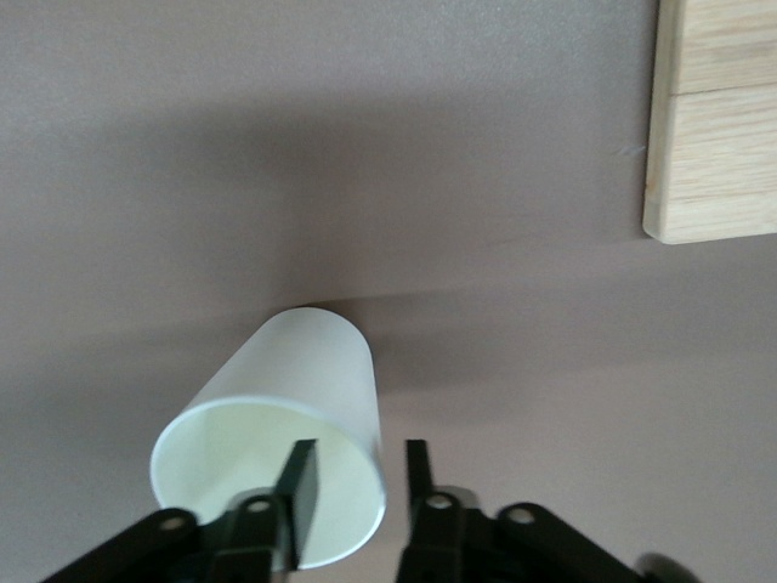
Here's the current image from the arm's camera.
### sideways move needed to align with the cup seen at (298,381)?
Left: 1.9 cm.

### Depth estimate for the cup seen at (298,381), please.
14.9 cm.

